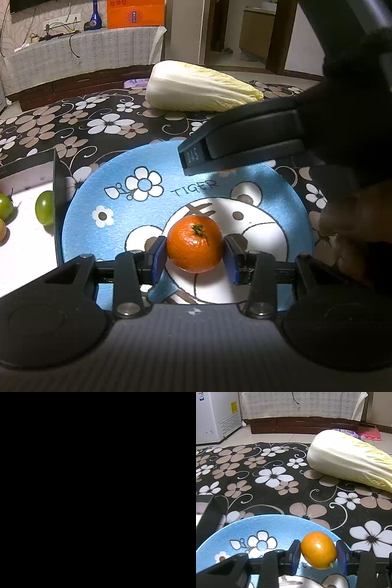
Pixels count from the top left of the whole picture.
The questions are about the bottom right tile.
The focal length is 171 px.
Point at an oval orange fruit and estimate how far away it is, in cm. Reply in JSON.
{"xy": [318, 553], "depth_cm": 12.8}
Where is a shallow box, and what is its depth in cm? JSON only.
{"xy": [207, 508], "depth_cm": 20.7}
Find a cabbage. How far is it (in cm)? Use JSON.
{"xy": [358, 464], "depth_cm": 27.7}
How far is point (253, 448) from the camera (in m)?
0.427
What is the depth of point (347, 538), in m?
0.229
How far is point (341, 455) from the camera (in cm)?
27.7
